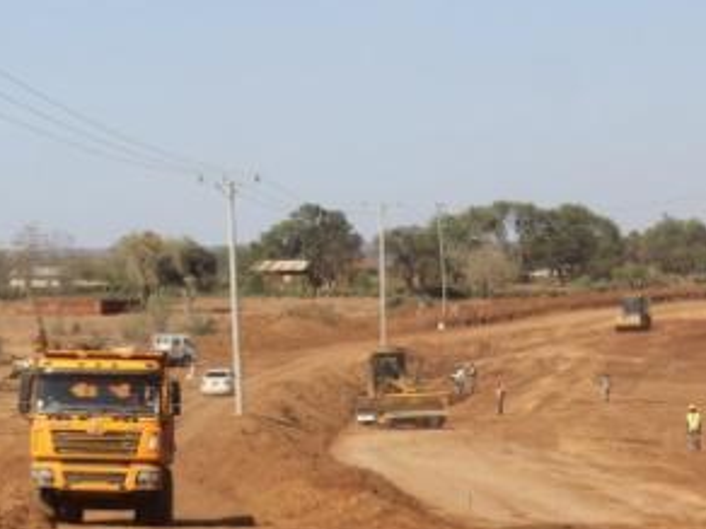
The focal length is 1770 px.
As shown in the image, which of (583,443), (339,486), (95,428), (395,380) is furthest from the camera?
(395,380)

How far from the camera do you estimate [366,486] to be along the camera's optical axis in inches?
1672

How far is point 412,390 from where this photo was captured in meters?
67.0

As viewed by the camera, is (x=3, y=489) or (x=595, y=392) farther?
(x=595, y=392)

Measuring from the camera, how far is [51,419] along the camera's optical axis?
31.6 m

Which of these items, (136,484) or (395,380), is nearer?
(136,484)

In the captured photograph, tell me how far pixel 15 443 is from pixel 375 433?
15.5 meters

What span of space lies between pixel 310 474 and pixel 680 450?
17239 mm

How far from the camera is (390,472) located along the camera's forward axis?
51246 mm

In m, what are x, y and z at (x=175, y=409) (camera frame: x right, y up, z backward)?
(-3.28, -2.68, -32.56)

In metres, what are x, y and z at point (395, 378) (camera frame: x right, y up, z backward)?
(1.65, -4.48, -70.16)

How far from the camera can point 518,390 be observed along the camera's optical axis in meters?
78.7

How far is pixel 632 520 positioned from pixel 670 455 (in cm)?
1443

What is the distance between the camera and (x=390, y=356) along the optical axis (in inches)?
2778

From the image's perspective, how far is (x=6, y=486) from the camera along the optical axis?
121 ft

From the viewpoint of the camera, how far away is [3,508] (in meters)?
31.7

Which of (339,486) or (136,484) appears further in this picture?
(339,486)

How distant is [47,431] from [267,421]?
29246 millimetres

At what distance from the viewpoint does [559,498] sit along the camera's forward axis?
45.2m

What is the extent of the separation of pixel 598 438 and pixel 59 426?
3138 cm

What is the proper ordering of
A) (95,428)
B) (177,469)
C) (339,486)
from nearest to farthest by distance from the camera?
(95,428)
(339,486)
(177,469)

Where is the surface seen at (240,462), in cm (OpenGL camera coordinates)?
(-304, -536, -4789)

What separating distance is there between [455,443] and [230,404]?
1162 cm
